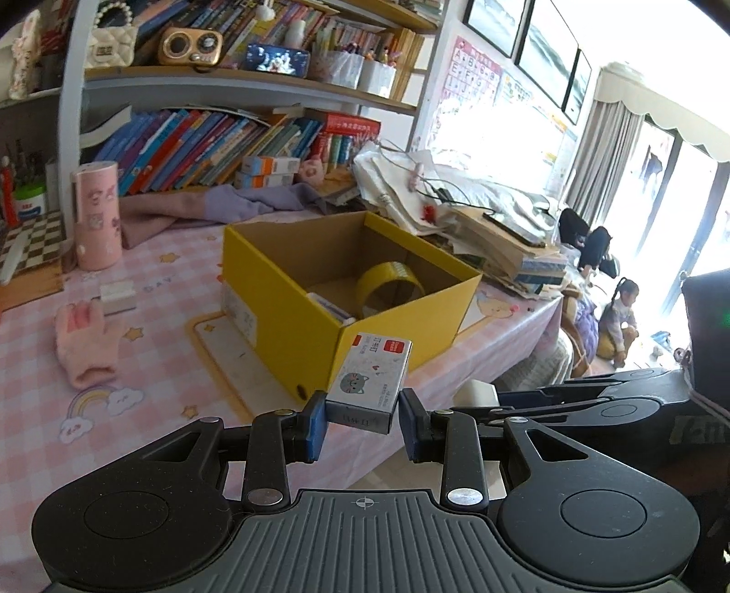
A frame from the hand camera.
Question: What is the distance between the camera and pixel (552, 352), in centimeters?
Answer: approximately 89.0 centimeters

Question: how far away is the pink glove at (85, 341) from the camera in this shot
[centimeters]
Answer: approximately 28.5 centimeters

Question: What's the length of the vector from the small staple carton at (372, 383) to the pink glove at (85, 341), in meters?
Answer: approximately 0.348 meters

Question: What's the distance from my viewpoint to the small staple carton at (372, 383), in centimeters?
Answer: approximately 14.6 centimeters

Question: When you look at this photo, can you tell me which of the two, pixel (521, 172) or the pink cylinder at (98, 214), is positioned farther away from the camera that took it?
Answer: pixel (521, 172)

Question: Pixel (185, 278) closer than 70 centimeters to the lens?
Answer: yes

